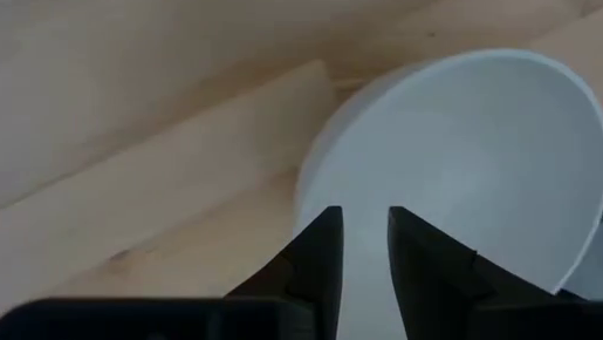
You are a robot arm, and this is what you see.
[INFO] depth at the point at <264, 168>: 21 cm
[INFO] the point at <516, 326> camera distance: 4 cm
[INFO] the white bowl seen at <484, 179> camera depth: 21 cm
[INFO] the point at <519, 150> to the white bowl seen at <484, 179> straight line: 3 cm
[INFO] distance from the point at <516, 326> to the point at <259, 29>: 17 cm
